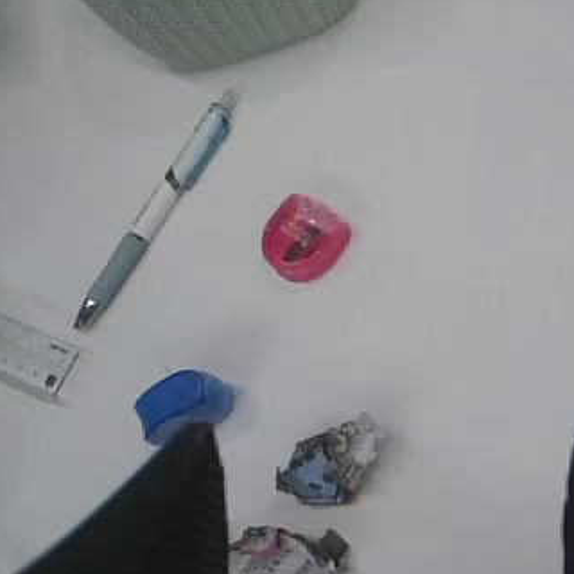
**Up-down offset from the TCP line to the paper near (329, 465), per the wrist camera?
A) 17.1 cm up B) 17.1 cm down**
B) 17.1 cm down

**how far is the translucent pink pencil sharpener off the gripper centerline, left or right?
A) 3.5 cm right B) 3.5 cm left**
B) 3.5 cm left

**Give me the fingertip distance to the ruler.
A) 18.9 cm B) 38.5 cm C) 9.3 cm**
B) 38.5 cm

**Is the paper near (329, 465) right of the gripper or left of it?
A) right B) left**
B) left

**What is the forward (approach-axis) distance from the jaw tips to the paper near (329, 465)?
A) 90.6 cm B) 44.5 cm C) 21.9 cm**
C) 21.9 cm

